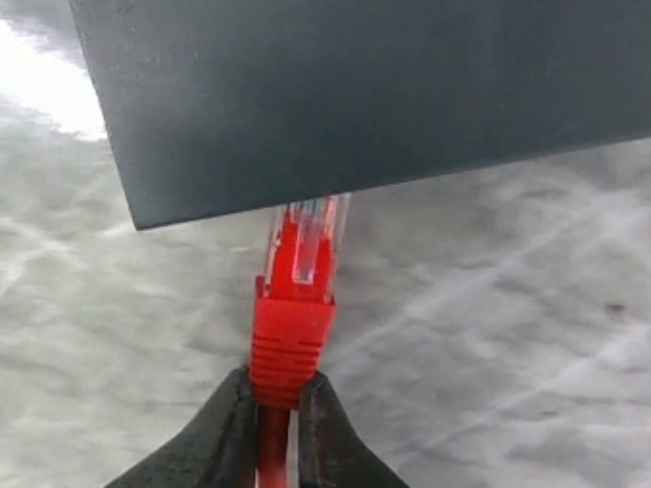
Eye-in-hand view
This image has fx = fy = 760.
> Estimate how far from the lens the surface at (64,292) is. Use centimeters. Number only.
14.1
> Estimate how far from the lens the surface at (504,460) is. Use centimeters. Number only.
15.8
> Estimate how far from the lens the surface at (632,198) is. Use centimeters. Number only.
13.8
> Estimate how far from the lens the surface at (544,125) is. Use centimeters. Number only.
10.6
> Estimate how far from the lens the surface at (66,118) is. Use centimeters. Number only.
12.9
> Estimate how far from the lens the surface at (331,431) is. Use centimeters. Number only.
10.7
